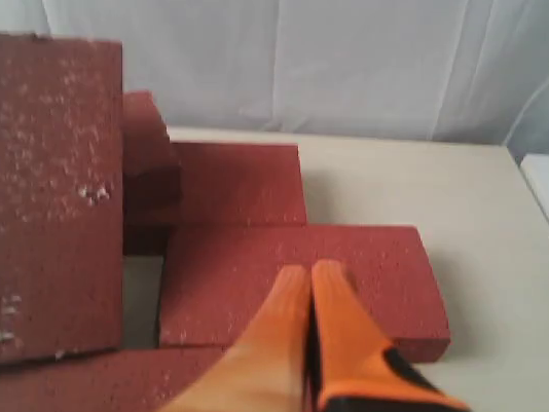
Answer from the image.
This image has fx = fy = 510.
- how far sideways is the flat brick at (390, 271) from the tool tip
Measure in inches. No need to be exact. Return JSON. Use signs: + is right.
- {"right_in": 3}
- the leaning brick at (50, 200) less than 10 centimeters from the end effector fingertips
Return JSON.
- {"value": false}
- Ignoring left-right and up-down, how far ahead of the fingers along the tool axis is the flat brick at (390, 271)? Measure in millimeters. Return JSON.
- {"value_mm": 285}
